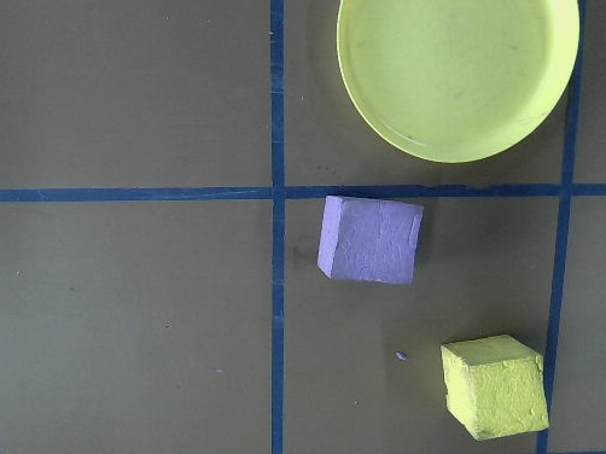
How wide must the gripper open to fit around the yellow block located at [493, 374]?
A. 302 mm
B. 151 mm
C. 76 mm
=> C.
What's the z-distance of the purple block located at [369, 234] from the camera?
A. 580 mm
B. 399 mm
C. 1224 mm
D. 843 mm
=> B.
